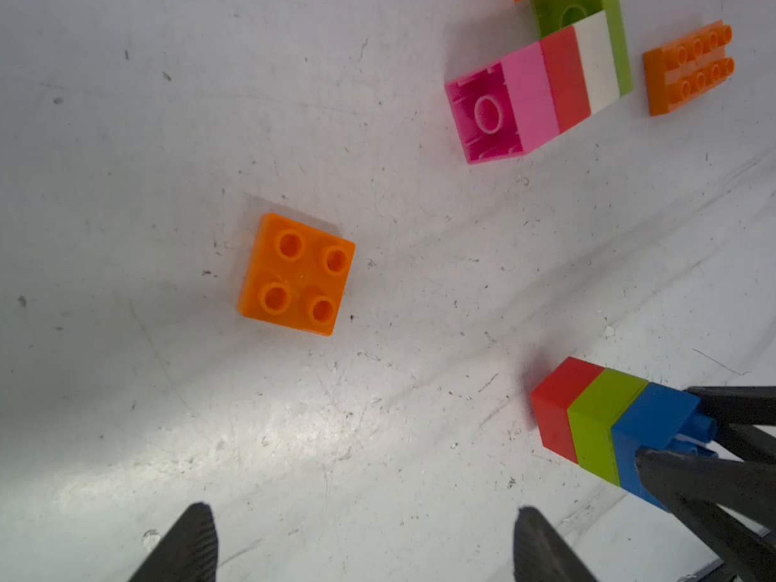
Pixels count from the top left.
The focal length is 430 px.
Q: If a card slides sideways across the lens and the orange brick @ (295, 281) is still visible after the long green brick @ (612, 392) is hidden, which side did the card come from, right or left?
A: Right.
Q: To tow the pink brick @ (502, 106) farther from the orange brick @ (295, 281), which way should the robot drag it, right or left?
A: Right.
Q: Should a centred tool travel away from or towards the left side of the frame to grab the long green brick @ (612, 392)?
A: Away from.
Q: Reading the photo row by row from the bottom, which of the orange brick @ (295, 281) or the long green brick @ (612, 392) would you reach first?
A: The long green brick.
